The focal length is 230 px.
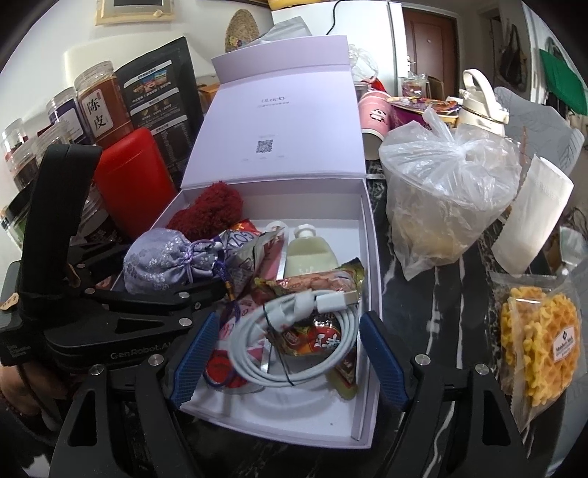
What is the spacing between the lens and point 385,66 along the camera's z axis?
1.894ft

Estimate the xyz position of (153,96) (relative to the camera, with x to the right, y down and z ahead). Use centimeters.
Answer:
(-20.7, -23.5, 23.9)

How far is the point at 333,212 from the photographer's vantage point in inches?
9.68

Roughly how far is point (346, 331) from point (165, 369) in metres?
0.090

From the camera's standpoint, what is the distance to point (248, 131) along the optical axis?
10.02 inches

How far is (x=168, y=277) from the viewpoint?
0.141m

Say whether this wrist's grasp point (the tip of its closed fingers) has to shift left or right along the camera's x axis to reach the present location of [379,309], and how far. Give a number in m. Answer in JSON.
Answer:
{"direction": "right", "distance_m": 0.050}

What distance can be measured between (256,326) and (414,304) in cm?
13.9

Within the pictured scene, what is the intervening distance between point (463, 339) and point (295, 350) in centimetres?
14.5

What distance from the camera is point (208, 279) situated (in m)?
0.157

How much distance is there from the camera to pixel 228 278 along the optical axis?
0.545 feet

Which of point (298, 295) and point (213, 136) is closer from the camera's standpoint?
point (298, 295)

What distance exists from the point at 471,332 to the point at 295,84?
0.365m

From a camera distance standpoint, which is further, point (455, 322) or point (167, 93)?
point (167, 93)

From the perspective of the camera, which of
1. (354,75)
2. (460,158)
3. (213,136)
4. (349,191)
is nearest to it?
(460,158)

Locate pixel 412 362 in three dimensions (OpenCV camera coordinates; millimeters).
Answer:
(46, 42, 68)

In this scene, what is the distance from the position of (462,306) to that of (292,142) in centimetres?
24.5

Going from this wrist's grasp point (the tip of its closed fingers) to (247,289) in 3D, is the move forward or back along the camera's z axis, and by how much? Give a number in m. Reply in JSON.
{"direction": "forward", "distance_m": 0.050}

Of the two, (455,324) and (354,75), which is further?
(354,75)

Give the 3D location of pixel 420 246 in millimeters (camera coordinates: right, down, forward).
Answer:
(120, -4, 181)

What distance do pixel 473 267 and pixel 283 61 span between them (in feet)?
1.272

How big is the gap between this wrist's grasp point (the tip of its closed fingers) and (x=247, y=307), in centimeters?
5.8

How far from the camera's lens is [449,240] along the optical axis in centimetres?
15.3

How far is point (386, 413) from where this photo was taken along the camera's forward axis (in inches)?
4.67

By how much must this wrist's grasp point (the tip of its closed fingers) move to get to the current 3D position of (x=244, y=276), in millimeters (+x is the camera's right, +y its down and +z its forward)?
(-36, -17, 44)

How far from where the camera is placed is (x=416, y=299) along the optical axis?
175mm

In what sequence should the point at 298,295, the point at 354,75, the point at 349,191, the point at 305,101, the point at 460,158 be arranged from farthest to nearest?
the point at 354,75
the point at 305,101
the point at 349,191
the point at 460,158
the point at 298,295
